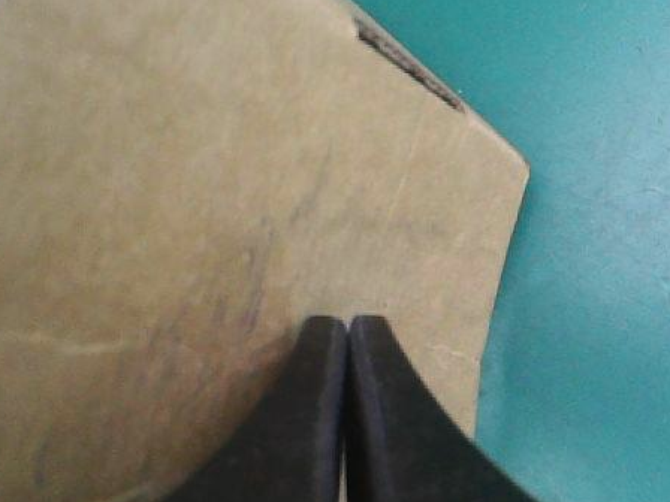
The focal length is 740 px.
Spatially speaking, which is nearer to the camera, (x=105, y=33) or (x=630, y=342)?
(x=105, y=33)

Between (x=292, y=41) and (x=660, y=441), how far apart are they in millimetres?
178

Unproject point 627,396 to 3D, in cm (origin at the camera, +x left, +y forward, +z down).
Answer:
(-8.7, 22.6, 4.3)

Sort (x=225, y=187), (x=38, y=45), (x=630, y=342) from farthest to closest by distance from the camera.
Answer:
(x=630, y=342)
(x=225, y=187)
(x=38, y=45)

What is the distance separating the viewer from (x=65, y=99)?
0.248 ft

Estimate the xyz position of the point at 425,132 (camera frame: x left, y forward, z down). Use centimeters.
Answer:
(-1.8, 14.5, -2.4)

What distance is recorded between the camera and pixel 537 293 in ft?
0.780

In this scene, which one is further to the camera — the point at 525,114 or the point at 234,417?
the point at 525,114

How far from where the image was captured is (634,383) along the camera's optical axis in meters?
0.226

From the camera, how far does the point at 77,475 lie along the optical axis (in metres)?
0.093

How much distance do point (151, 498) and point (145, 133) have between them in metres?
0.053

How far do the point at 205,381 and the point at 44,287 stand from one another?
33 millimetres

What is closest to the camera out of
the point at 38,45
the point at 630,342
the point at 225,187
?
the point at 38,45

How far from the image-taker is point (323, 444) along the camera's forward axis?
0.084 metres

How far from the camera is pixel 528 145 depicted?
24.1cm

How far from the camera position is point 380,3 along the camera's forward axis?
10.38 inches

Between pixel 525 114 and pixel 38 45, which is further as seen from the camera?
pixel 525 114

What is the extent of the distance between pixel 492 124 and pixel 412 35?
45 mm

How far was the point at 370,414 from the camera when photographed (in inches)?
3.60

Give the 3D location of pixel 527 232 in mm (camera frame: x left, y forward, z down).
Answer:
(-62, 240, -6)

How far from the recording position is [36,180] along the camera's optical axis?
0.076 metres
